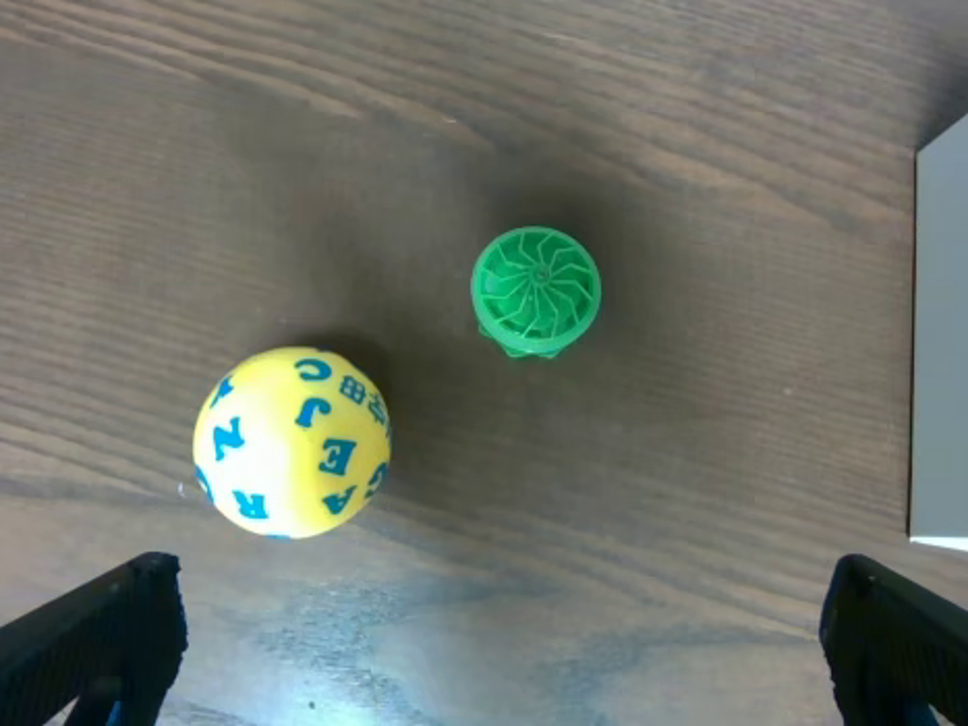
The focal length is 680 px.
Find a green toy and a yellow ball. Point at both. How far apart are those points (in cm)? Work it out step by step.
Green toy: pixel (537, 272), depth ≈ 26.5 cm
Yellow ball: pixel (293, 428), depth ≈ 20.8 cm
Difference in the image plane ≈ 9.6 cm
Depth difference = 26.5 - 20.8 = 5.7 cm
Straight-line distance = √(difference in the image plane² + depth difference²) = √(9.6² + 5.7²) = 11.2 cm
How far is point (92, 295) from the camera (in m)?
0.277
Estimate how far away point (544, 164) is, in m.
0.309
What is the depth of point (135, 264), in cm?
28.2
